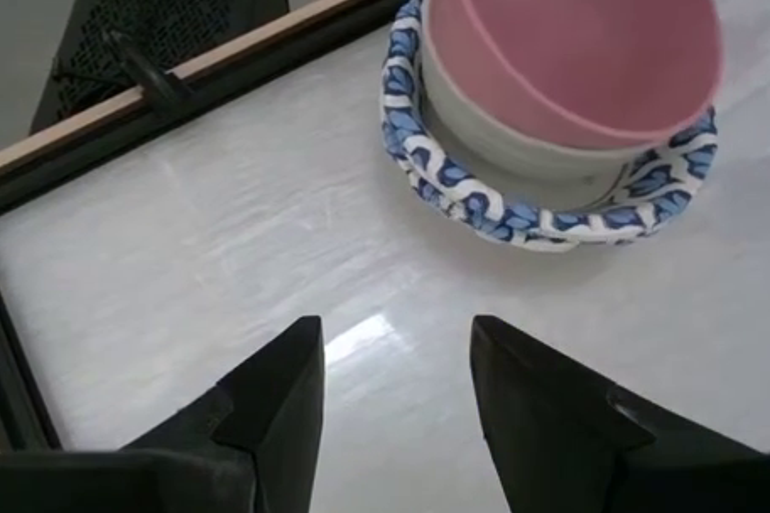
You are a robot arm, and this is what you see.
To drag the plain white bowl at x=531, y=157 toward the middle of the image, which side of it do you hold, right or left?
left
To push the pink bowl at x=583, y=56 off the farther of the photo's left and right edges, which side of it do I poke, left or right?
right
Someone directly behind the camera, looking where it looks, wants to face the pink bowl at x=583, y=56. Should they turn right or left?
right
